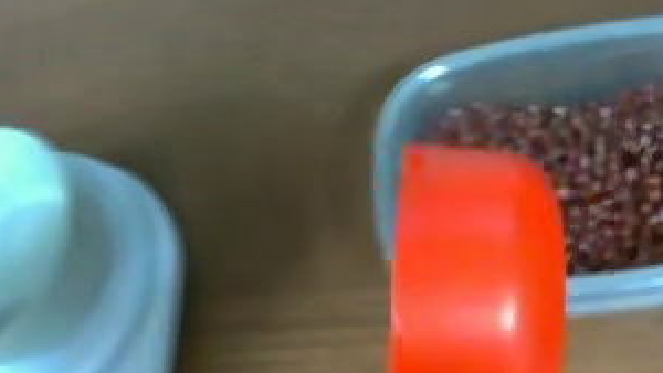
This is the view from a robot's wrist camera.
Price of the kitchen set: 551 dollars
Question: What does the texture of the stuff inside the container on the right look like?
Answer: It looks grainy and speckled, made of many small dark reddish-brown pieces.

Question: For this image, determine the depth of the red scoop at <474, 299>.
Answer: About 3.6 inches

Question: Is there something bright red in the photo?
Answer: Yes, there is.

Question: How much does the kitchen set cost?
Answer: The kitchen set costs 551 dollars.

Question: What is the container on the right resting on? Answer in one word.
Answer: Table

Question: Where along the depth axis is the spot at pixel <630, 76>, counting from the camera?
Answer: About 12.0 inches

